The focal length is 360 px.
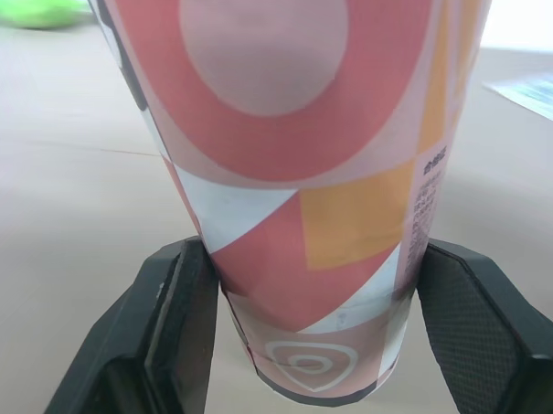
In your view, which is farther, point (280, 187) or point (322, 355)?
point (322, 355)

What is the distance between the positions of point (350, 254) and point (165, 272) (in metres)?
0.036

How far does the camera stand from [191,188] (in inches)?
2.53

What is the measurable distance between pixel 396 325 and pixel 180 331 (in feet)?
0.181

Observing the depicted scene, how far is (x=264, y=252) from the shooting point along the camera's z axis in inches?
2.62

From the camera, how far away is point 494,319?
0.061 metres

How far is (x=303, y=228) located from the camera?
6.2 centimetres

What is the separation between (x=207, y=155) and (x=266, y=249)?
0.066 ft

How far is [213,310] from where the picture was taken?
84mm

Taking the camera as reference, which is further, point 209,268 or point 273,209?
point 209,268

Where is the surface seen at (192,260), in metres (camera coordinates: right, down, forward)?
(-0.018, 0.011, 0.076)

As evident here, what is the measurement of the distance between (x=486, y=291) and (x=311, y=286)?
0.032 m

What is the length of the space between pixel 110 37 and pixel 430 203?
0.203 feet

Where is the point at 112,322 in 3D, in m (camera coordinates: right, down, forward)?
(-0.028, 0.020, 0.061)

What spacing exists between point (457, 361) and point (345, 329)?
23 millimetres

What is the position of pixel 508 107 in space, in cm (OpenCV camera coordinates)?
(23.9, -10.3, 36.6)

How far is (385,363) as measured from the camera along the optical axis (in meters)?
0.098

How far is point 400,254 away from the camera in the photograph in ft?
0.231

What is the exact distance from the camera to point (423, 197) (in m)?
0.064

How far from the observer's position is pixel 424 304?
88 millimetres
